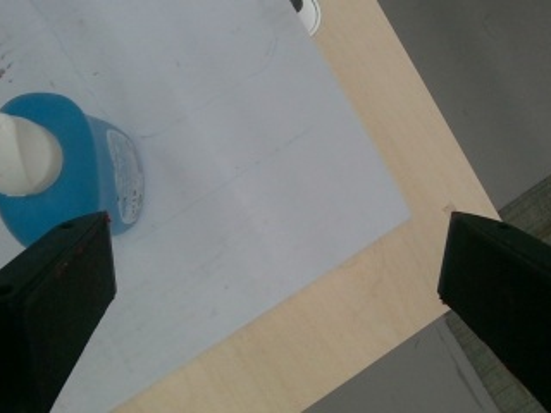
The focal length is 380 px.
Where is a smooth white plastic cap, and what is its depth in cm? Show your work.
Pixel: (18, 155)
Endpoints: (18, 117), (18, 195)
Size in pixels = 195 − 117 = 78 px
Actual size ≈ 3.2 cm
Distance from the camera = focal length × actual size ÷ size in pixels = 380 × 3.2 ÷ 78 = 15.6 cm
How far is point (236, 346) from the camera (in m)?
0.372
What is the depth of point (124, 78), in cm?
34.2
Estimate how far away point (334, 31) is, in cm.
37.9
